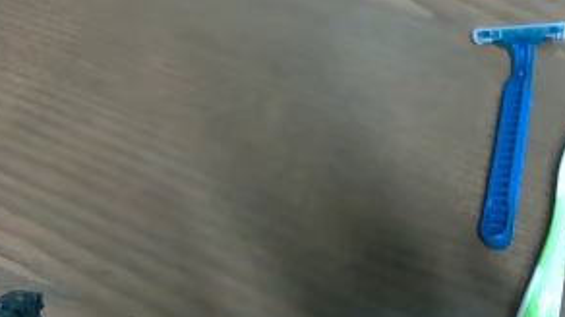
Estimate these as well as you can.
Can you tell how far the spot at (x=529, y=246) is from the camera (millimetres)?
235 mm
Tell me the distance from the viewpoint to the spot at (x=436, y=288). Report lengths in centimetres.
22.4 cm
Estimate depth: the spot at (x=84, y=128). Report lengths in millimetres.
251 mm
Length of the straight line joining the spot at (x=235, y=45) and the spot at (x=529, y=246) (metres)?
0.149 m
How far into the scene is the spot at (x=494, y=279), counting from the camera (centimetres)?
22.7 cm
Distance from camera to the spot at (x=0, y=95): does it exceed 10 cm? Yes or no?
yes
